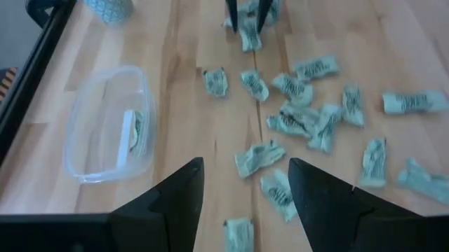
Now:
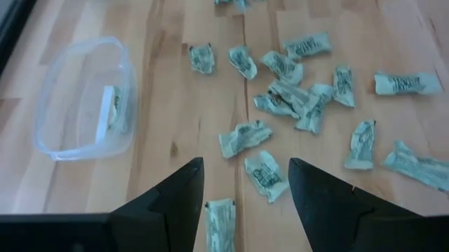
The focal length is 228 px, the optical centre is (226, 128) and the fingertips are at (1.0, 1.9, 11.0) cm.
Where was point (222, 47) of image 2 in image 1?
[234, 71]
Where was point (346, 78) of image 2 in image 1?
[355, 97]
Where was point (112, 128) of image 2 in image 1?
[133, 151]
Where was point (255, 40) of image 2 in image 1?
[265, 63]
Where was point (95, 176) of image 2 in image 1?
[118, 198]
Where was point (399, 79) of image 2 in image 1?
[407, 98]
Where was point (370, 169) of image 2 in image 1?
[383, 187]
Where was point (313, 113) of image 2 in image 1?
[325, 133]
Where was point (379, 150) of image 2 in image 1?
[391, 168]
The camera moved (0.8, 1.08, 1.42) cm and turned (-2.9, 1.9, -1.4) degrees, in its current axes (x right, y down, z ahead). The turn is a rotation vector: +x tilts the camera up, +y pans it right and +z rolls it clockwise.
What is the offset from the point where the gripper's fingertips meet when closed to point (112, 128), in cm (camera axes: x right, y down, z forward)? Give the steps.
Same point in image 1: (133, 151)
Lens distortion: small
Corrected for the turn = (133, 151) rotated by (2.9, -1.9, 1.4) degrees = (124, 137)
Disparity in x = 124 - 112 = 12 px
Pixels from centre = 124 - 226 = -102 px
Depth = (focal length * move right - pixels from centre * move ahead) / disparity = (228 * 0.8 - (-102) * 1.42) / 12 = (182.4 - (-144.84)) / 12 = 327.24 / 12 = 27.3 cm
Right of the camera = (x - centre x) * depth / focal length = (112 - 226) * 27.3 / 228 = -13.7 cm
Down from the camera = (y - centre y) * depth / focal length = (128 - 128) * 27.3 / 228 = 0.0 cm
From the fingertips = (right, down, depth) - fingertips = (-13.7, 0.0, 27.3) - (1.0, 1.9, 11.0) = (-14.7, -1.9, 16.3) cm
Is that point where the fingertips would close? no
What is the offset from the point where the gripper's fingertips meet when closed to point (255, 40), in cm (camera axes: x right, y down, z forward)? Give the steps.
Same point in image 1: (265, 63)
Lens distortion: small
Corrected for the turn = (265, 63) rotated by (2.9, -1.9, 1.4) degrees = (260, 52)
Disparity in y = 52 - 40 = 12 px
Pixels from centre = 52 - 128 = -76 px
Depth = (focal length * move down - pixels from centre * move ahead) / disparity = (228 * 1.08 - (-76) * 1.42) / 12 = (246.24 - (-107.92)) / 12 = 354.16 / 12 = 29.5 cm
Right of the camera = (x - centre x) * depth / focal length = (255 - 226) * 29.5 / 228 = 3.8 cm
Down from the camera = (y - centre y) * depth / focal length = (40 - 128) * 29.5 / 228 = -11.4 cm
From the fingertips = (right, down, depth) - fingertips = (3.8, -11.4, 29.5) - (1.0, 1.9, 11.0) = (2.8, -13.3, 18.5) cm
Is that point where the fingertips would close? no
